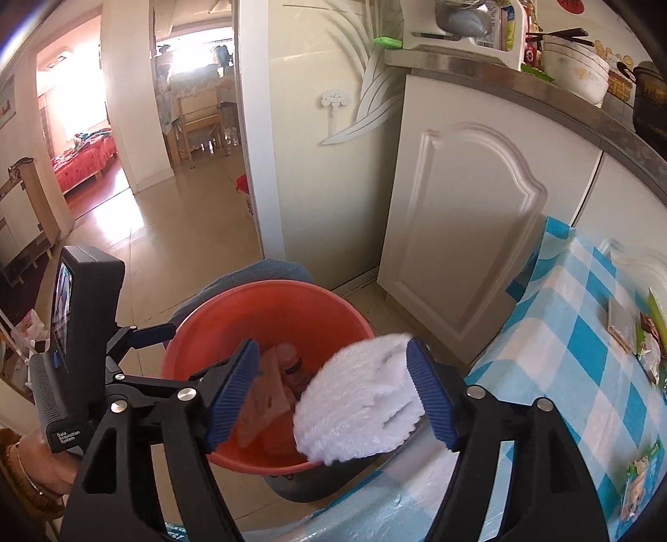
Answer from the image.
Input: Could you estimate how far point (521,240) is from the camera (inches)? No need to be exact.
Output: 15
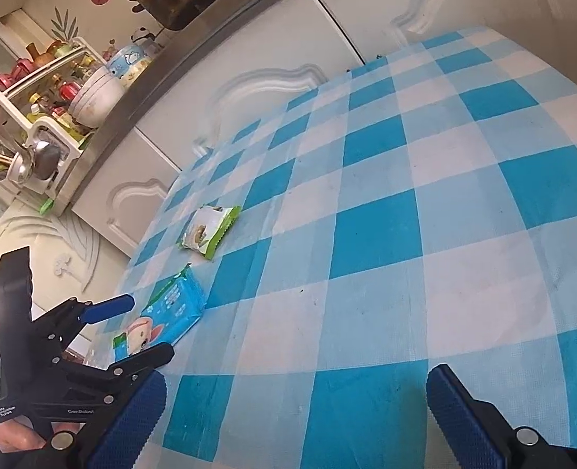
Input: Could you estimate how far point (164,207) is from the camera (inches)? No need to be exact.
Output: 21
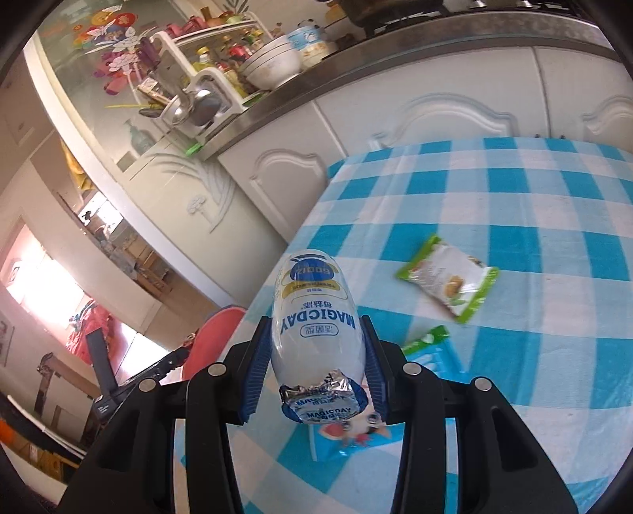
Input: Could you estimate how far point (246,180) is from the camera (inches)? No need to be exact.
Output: 27
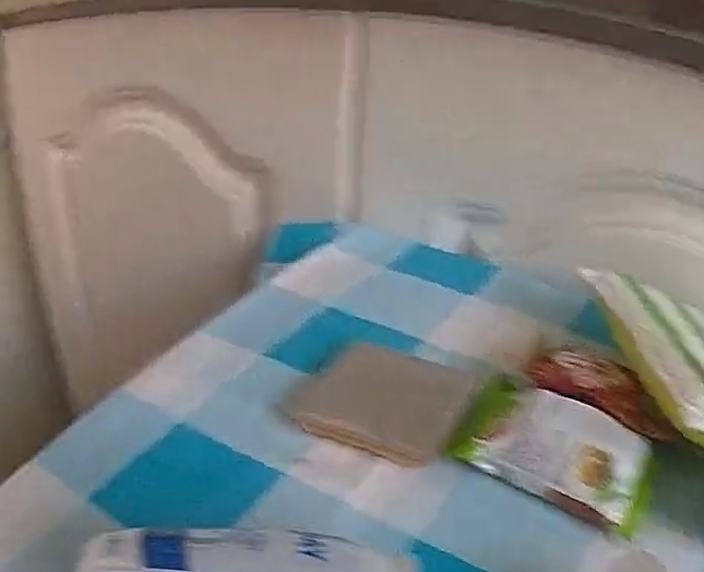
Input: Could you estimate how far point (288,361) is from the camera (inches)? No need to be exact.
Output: 12
